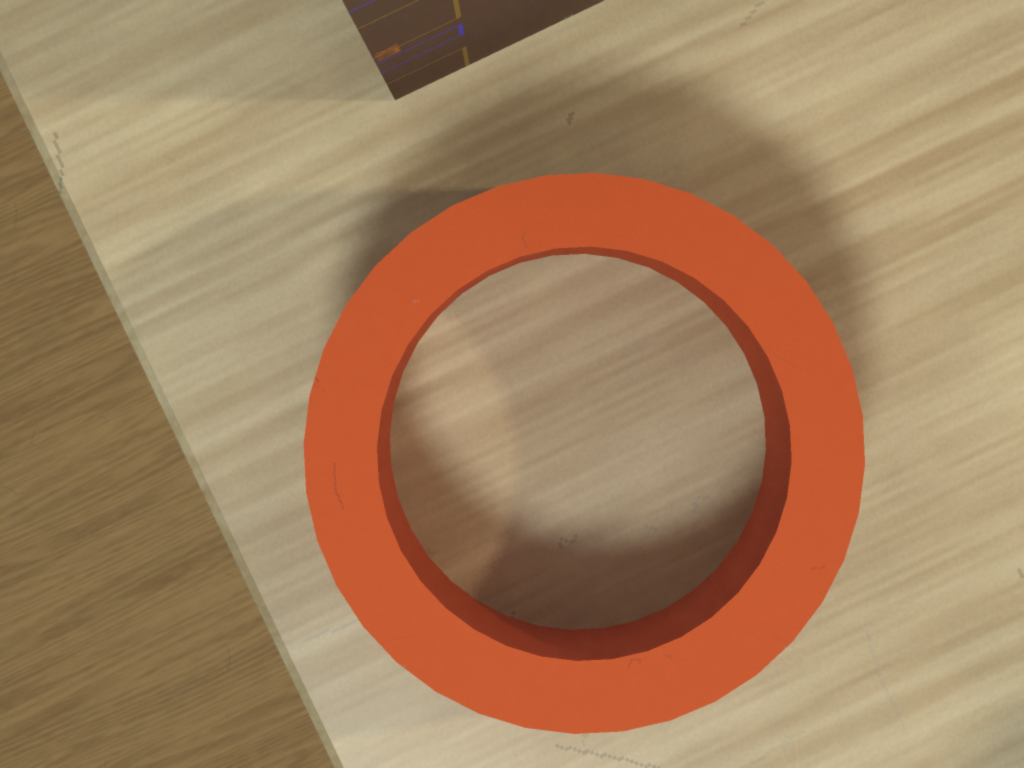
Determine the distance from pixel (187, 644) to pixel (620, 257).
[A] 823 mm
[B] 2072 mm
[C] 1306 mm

A

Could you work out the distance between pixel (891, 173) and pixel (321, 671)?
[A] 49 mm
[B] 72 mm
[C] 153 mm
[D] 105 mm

C

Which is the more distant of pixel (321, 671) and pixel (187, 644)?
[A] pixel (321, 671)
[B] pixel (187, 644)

B

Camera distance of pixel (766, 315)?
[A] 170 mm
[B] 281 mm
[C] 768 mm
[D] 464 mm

D

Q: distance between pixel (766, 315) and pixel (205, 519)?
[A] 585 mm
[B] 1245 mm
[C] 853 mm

C

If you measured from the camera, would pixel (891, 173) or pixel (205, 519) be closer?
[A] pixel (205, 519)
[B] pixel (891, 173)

B

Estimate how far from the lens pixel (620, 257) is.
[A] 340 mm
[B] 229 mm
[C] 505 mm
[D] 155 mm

C

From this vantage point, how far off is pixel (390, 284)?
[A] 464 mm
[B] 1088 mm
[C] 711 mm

A

